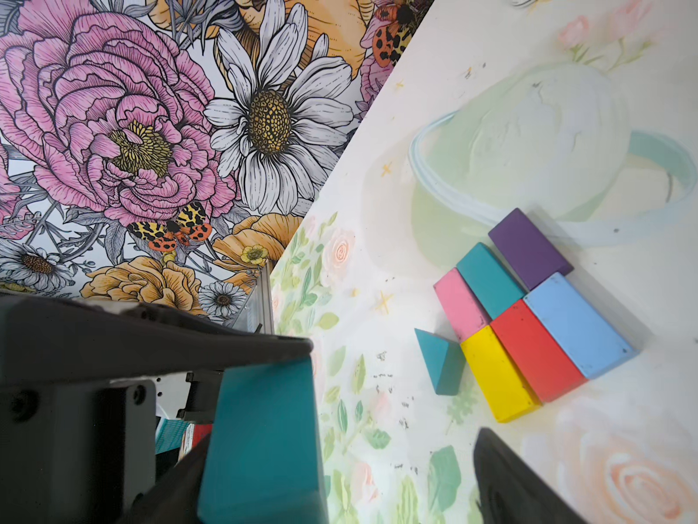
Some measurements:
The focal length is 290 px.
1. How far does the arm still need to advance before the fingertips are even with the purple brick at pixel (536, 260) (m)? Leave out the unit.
0.136
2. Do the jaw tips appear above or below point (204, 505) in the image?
above
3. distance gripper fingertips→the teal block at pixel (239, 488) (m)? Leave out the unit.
0.035
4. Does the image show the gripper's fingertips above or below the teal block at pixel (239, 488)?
above
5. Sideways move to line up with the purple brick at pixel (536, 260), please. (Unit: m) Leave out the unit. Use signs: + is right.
+0.136
